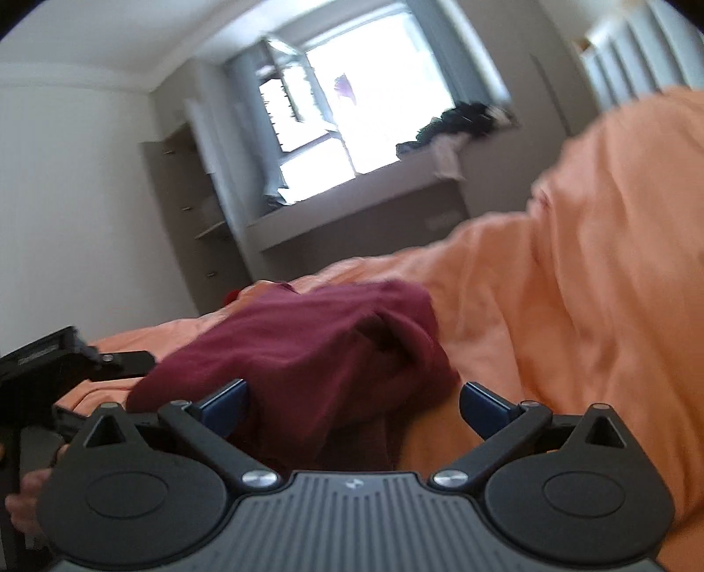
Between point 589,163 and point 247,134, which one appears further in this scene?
point 247,134

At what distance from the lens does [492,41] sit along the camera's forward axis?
1.290 meters

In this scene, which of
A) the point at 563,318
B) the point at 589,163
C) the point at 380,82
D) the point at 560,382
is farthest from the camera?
the point at 380,82

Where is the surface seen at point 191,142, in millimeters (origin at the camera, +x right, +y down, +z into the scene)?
(-1382, -1357, 2262)

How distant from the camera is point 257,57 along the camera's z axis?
2.131 m

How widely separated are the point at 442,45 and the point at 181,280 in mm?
2532

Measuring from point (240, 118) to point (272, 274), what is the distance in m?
1.370

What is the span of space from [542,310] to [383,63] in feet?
9.264

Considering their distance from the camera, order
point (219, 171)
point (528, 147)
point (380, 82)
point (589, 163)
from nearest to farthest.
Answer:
point (589, 163)
point (528, 147)
point (219, 171)
point (380, 82)

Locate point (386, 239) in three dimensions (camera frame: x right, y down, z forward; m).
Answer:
(0.236, -0.478, 2.414)

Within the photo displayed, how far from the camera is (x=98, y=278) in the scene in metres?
1.499

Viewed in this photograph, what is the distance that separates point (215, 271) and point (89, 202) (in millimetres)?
1168

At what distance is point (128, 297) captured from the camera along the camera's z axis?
168.0cm

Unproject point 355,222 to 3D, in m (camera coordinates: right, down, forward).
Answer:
(0.005, -0.604, 2.419)

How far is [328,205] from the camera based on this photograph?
1.918m

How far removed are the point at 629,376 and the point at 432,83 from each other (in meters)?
2.773

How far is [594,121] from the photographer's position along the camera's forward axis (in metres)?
1.267

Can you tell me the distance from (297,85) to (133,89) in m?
1.430

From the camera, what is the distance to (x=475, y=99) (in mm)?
1807

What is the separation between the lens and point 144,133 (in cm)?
190.5

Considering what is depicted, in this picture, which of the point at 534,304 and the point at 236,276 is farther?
the point at 236,276

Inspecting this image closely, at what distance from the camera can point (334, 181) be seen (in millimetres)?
2535

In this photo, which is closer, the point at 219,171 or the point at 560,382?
the point at 560,382
